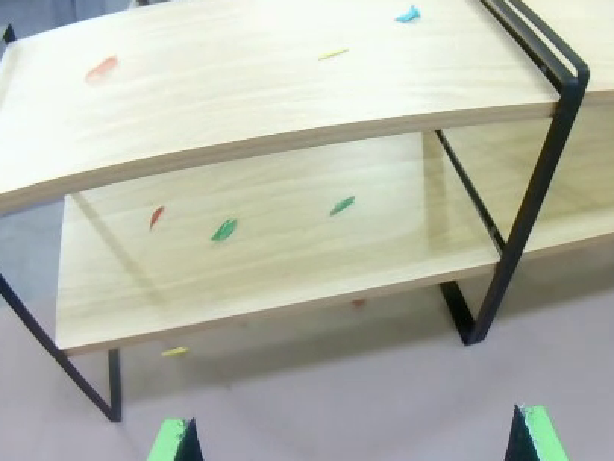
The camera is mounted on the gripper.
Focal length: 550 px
(1) Point (97, 228) is how far from the camera (m)? Use a full sentence.
Solution: Point (97, 228) sits 0.51 m from the camera.
(2) Distance from point (323, 270) to point (140, 267) (m)? Use a full sentence.
Solution: The direct distance between point (140, 267) and point (323, 270) works out to 0.17 m.
(3) From where this photo was taken, how far away is point (167, 454) (m)? Use a full sentence.
Solution: In camera coordinates, point (167, 454) has a depth of 0.12 m.
(4) How much more remote from the camera is point (49, 238) than point (323, 270) (m)? Use a full sentence.
Solution: With point (323, 270) set to zero depth, point (49, 238) sits at 1.38 m.
